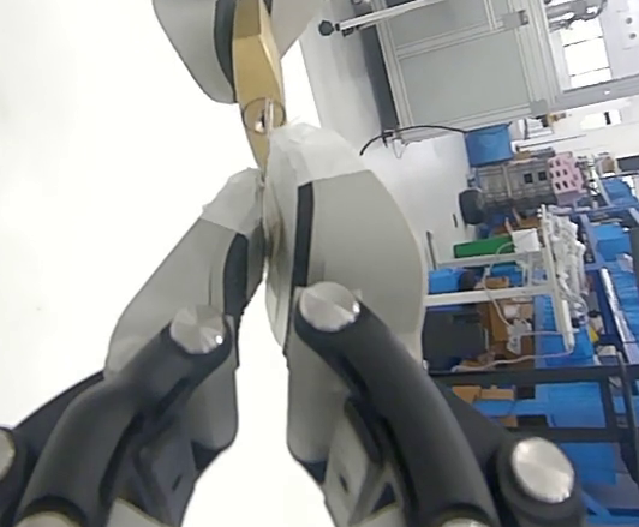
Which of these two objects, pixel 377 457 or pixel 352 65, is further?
pixel 352 65

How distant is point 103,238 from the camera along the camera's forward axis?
0.275m

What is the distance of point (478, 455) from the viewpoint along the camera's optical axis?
81mm

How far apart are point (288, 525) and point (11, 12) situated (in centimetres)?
36.6

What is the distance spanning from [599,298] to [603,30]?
146.1 centimetres

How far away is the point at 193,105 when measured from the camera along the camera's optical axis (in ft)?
1.152

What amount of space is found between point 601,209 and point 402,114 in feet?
8.623

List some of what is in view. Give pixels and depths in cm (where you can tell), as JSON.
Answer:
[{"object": "little gold lock", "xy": [252, 73], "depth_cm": 14.9}, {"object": "key", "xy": [258, 143]}]

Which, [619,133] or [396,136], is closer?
[396,136]

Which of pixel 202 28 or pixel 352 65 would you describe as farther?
pixel 352 65

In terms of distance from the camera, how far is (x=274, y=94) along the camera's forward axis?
0.152 metres

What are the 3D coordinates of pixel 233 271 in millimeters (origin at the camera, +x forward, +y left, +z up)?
(101, 14, -1)

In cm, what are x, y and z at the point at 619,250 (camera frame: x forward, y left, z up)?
(398.2, -192.9, 10.8)

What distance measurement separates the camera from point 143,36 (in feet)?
1.010

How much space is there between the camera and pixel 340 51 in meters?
2.702

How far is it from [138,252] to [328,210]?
21.7 centimetres

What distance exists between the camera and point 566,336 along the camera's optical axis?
2754 millimetres

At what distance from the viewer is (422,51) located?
294.4 centimetres
